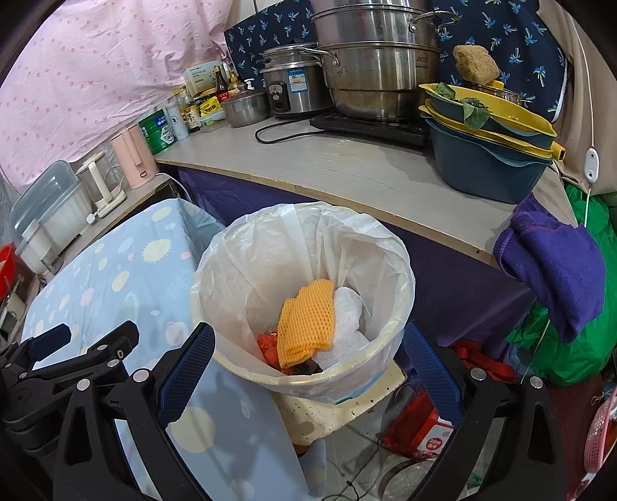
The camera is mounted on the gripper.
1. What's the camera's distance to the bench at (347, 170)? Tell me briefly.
The estimated depth of the bench at (347, 170) from the camera is 0.373 meters.
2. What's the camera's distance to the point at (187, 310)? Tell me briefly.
The estimated depth of the point at (187, 310) from the camera is 0.276 meters.
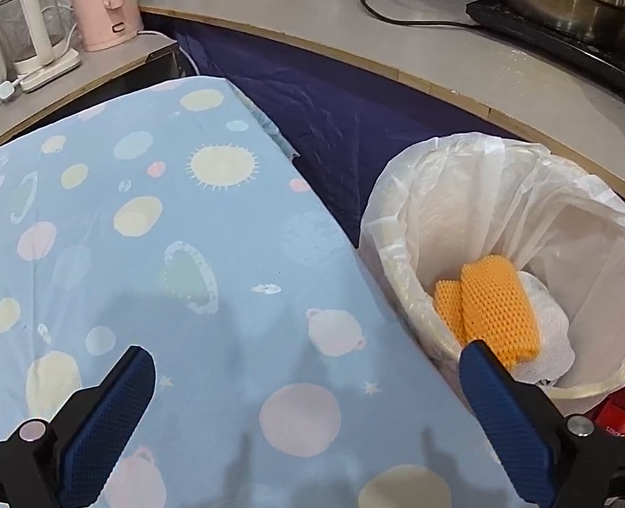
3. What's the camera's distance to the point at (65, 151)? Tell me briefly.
The estimated depth of the point at (65, 151) from the camera is 0.373 meters.
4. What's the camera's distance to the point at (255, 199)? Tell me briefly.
The estimated depth of the point at (255, 199) from the camera is 0.330 meters.
